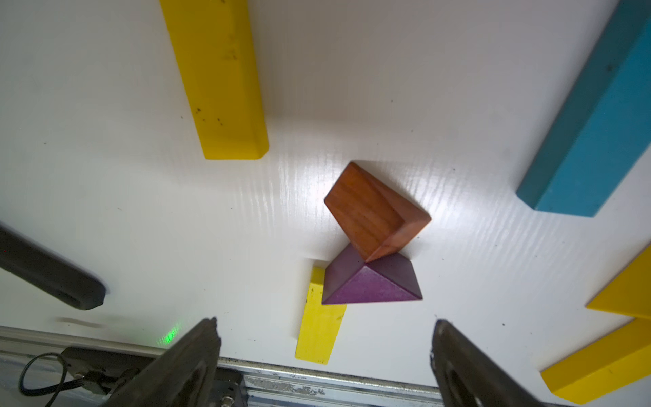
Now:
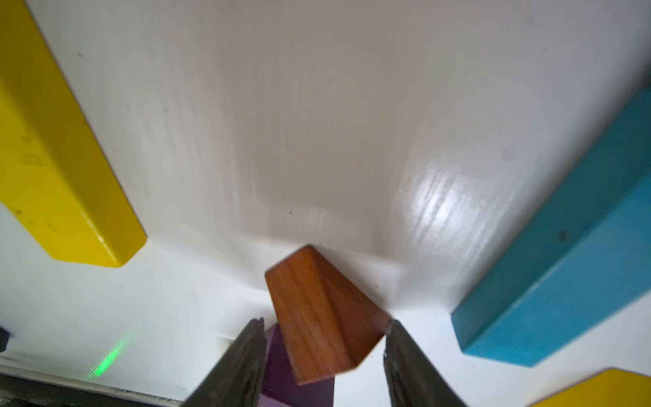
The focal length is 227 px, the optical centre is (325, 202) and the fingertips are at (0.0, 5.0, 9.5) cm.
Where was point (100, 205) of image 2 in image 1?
[254, 92]
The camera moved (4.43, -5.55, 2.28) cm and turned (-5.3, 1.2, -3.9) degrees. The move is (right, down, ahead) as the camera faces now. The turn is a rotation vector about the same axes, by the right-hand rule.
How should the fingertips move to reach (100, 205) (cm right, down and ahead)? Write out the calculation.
Same point in image 1: (254, 92)
Lens distortion: small
Corrected for the turn = (254, 92) rotated by (5.3, -1.2, 3.9) degrees = (254, 59)
Disparity in x = 254 − 100 = 154 px
Pixels from centre = 254 − 325 = -71 px
Depth = (focal length × move right − pixels from centre × move ahead) / disparity = (227 × 4.43 − (-71) × 2.28) / 154 = (1005.61 − (-161.88)) / 154 = 1167.49 / 154 = 7.6 cm
Right of the camera = (x − centre x) × depth / focal length = (100 − 325) × 7.6 / 227 = -7.5 cm
Down from the camera = (y − centre y) × depth / focal length = (205 − 202) × 7.6 / 227 = 0.1 cm
Offset = (right, down, depth) − fingertips = (-7.5, 0.1, 7.6) − (0.0, 5.0, 9.5) = (-7.5, -4.9, -1.9) cm
Is that point where the fingertips would close? no
